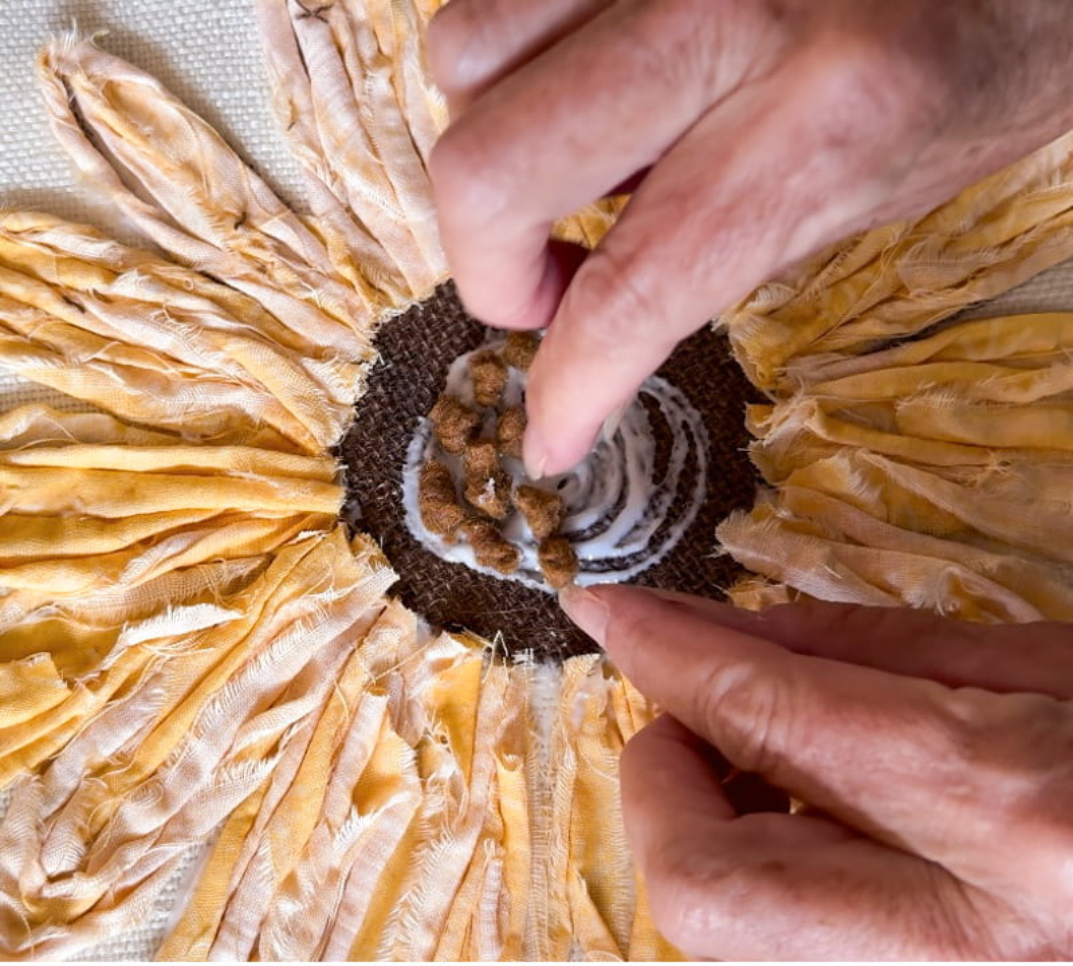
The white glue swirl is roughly 2.2 in across.
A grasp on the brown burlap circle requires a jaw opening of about 3.0 in.
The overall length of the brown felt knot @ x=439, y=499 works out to 0.6 in.
